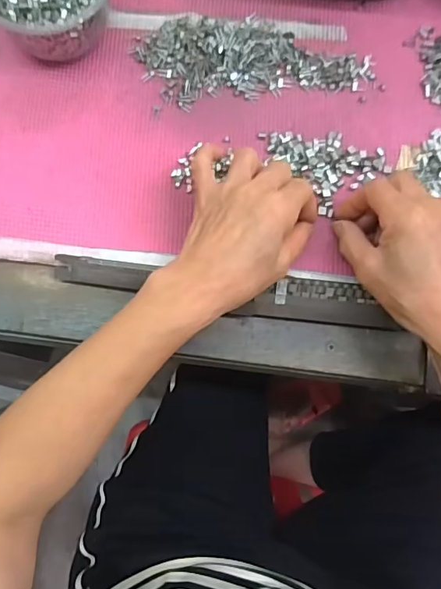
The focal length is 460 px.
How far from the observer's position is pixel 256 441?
23.64 inches

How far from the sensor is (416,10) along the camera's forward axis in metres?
0.444

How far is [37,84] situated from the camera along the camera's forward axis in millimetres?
406

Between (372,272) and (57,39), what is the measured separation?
0.302 m

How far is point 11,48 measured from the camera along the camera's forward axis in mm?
408

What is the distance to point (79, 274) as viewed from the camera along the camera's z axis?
368 millimetres

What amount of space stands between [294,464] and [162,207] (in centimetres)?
54.4

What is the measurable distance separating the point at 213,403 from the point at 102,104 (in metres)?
0.379

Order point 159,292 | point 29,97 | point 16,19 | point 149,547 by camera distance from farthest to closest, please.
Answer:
point 149,547, point 29,97, point 16,19, point 159,292

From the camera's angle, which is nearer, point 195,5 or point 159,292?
point 159,292

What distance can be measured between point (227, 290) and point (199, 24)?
260 mm

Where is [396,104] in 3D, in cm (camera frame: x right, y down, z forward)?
(14.7, -16.0, 42.3)

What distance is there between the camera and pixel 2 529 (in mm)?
266

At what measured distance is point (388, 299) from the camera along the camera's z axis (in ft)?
1.082

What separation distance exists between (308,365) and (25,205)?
0.269 m

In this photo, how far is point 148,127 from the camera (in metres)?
0.403

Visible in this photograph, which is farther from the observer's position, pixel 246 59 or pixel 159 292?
pixel 246 59

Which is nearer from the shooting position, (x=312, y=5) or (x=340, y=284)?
(x=340, y=284)

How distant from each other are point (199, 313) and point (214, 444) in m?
0.338

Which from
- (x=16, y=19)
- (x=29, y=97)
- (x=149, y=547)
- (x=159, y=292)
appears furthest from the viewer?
(x=149, y=547)

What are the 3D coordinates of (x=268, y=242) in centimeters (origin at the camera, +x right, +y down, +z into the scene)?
(3.0, -3.4, 31.2)

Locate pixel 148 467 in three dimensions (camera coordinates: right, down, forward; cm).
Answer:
(-9.0, 21.5, 55.3)

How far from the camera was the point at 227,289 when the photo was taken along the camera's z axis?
1.013 ft
